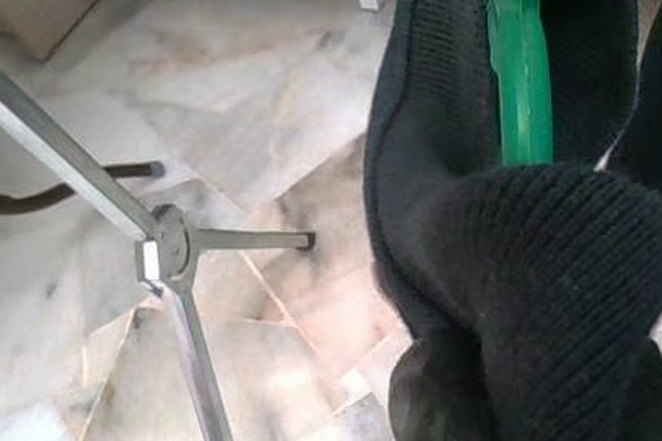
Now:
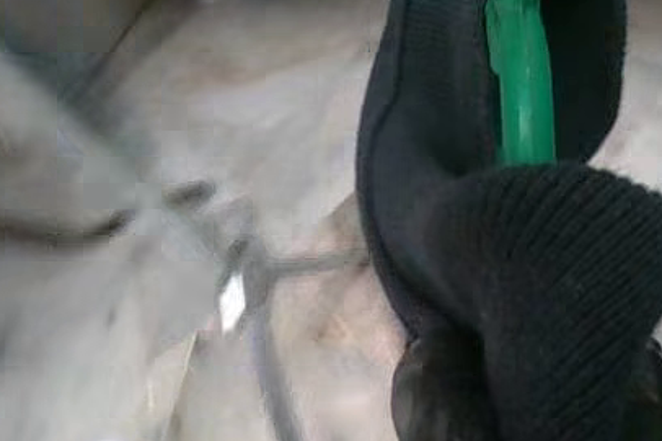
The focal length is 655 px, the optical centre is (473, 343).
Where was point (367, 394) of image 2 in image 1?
[302, 372]
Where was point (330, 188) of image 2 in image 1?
[282, 171]
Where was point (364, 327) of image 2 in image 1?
[304, 308]
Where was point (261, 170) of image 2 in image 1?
[214, 152]
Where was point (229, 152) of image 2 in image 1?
[183, 133]
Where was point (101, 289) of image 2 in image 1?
[43, 261]
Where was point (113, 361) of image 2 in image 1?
[49, 332]
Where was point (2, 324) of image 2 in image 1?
out of view
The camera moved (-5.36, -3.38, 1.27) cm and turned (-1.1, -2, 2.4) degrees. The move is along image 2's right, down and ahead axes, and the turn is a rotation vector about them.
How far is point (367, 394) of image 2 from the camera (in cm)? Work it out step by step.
Same point in image 1: (302, 372)
Lens distortion: small
Corrected for the turn = (302, 372) rotated by (1.1, 2, -2.4) degrees = (327, 366)
Disparity in x = 327 - 367 = -40 px
Pixels from centre = 327 - 473 = -146 px
Depth = (focal length × move right - pixels from centre × move ahead) / disparity = (655 × (-5.36) - (-146) × 1.27) / (-40) = (-3510.8 - (-185.42)) / (-40) = -3325.38 / (-40) = 83.1 cm
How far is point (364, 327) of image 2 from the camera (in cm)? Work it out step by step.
Same point in image 1: (304, 308)
Lens distortion: small
Corrected for the turn = (304, 308) rotated by (1.1, 2, -2.4) degrees = (326, 302)
Disparity in x = 326 - 364 = -38 px
Pixels from centre = 326 - 473 = -147 px
Depth = (focal length × move right - pixels from centre × move ahead) / disparity = (655 × (-5.36) - (-147) × 1.27) / (-38) = (-3510.8 - (-186.69)) / (-38) = -3324.11 / (-38) = 87.5 cm
